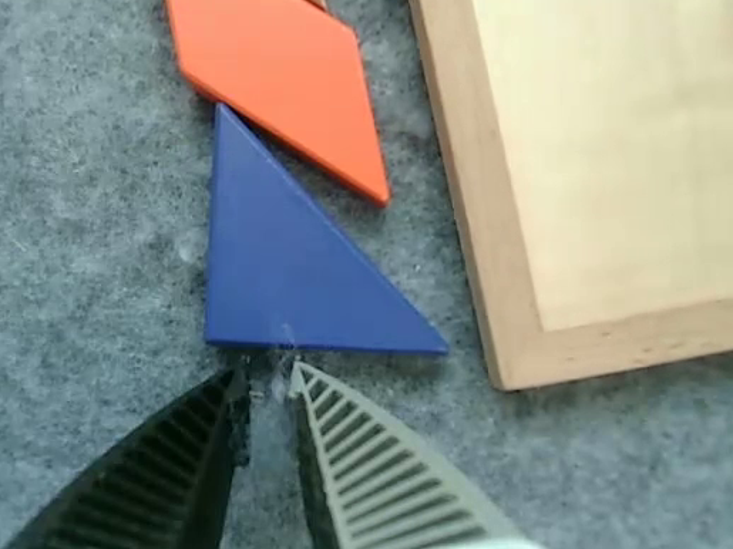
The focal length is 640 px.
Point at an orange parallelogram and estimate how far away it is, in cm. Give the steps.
Location: (276, 61)
Endpoints: (246, 115), (315, 4)
Size in pixels = sqrt((315 - 246)**2 + (115 - 4)**2) = 131 px
True size ~ 2.5 cm
Depth = focal length * true size / size in pixels = 640 * 2.5 / 131 = 12.2 cm
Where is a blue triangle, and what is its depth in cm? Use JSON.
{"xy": [286, 266], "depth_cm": 12.3}
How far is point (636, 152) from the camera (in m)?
0.127
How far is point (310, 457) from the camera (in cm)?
10.1
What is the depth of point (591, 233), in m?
0.127
